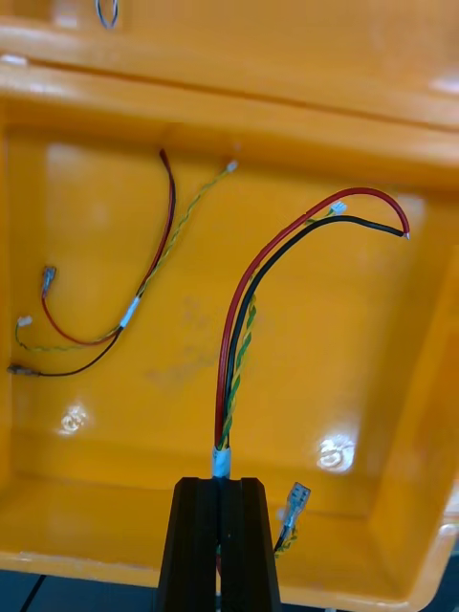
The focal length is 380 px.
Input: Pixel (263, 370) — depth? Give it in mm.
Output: 279 mm.
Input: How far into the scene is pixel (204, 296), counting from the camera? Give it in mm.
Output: 264 mm.
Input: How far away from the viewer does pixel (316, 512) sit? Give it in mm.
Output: Pixel (316, 512) sits about 315 mm away.
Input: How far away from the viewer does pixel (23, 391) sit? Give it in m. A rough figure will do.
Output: Depth: 0.28 m.
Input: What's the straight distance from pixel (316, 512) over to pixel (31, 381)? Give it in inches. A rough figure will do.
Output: I'd say 10 in.
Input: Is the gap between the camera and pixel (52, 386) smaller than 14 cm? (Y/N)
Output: N
